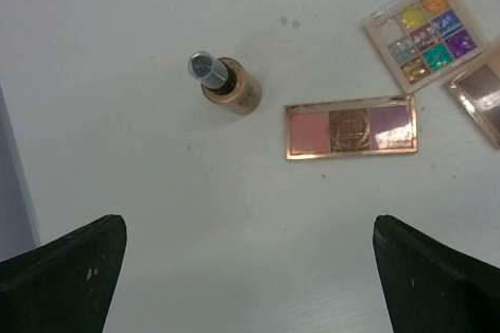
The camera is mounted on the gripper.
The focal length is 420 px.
If columns are counted from the image's left edge, is the rainbow palette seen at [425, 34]'s column number minus the small bottle seen at [229, 85]'s negative or positive?
positive
Does the rainbow palette lie within pixel columns 0 to width / 2?
no
Cropping slivers off the image's lower edge, which object is lost sooner, the small bottle seen at [229, 85] or the rainbow palette?
the small bottle
